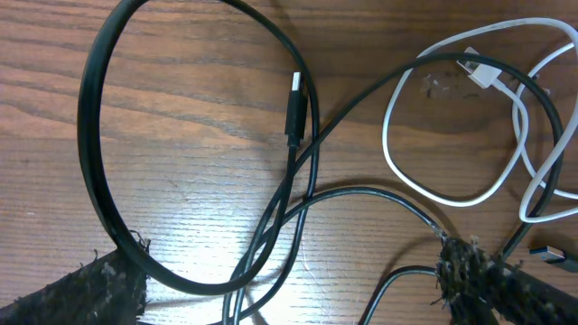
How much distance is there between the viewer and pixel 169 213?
0.196 meters

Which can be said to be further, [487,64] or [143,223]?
[143,223]

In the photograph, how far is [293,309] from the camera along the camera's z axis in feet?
0.656

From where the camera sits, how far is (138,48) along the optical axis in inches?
7.37

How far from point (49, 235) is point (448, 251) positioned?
239mm

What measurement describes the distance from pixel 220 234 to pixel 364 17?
0.552 feet

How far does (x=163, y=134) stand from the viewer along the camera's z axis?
0.192 metres

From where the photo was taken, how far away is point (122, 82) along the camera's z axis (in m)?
0.189

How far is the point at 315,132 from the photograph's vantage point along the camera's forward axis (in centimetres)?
18.7

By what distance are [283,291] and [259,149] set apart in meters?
0.098

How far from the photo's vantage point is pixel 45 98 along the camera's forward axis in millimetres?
191

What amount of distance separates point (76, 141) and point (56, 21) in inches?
3.05

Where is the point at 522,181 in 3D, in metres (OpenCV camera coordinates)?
(0.155, 0.014, 0.190)

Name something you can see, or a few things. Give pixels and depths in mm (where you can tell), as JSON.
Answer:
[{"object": "stiff plug", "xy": [295, 114], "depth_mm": 179}, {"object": "cables", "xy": [289, 195]}, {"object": "white cable", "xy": [386, 140]}]

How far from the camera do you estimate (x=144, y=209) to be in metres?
0.196

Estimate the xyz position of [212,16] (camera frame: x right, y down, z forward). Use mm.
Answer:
(-47, -92, 185)
